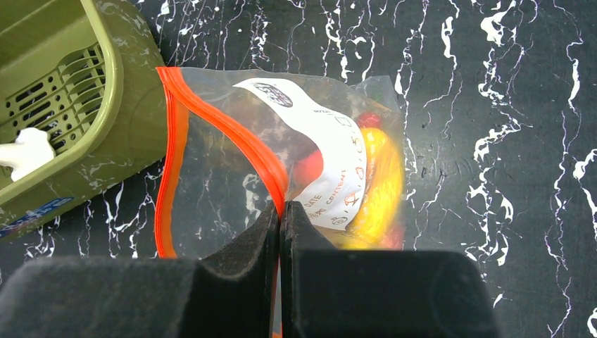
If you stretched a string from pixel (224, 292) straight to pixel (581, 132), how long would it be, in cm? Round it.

45 cm

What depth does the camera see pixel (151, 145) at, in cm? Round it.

34 cm

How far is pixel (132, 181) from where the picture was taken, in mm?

427 mm

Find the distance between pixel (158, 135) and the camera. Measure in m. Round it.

0.34 m

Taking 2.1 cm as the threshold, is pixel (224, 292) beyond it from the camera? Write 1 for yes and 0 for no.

1

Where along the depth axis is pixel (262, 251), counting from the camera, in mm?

88 mm

